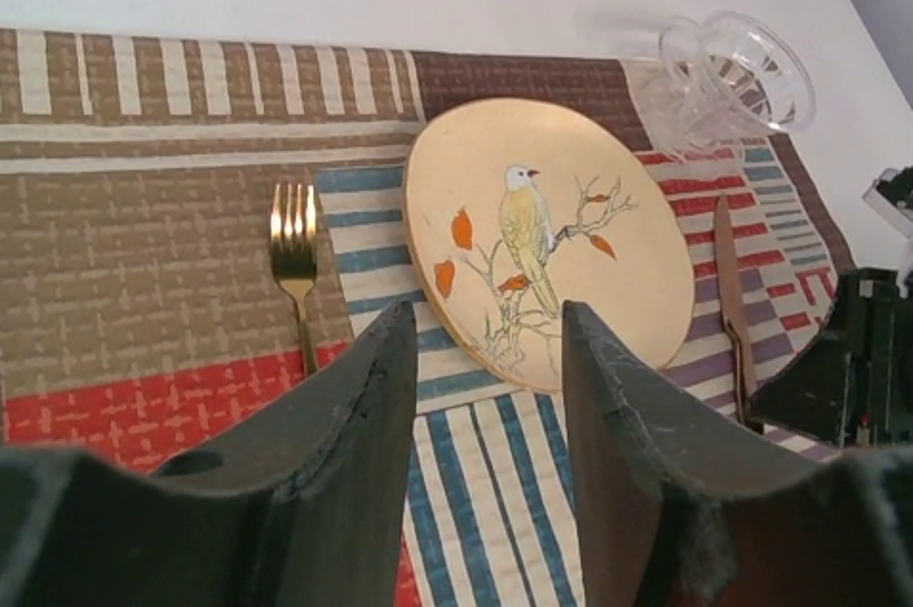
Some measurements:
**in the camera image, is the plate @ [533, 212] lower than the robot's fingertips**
No.

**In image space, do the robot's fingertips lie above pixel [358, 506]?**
Yes.

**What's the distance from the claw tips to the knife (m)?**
The distance from the fingertips to the knife is 0.444 m.

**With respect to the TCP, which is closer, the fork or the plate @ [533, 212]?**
Looking at the fork and the plate, the one closer to the robot's fingers is the fork.

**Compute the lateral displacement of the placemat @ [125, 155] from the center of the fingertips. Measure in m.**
To be in line with the placemat, the fingertips should slide 0.187 m left.

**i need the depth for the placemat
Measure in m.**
The placemat appears at a camera distance of 0.377 m.

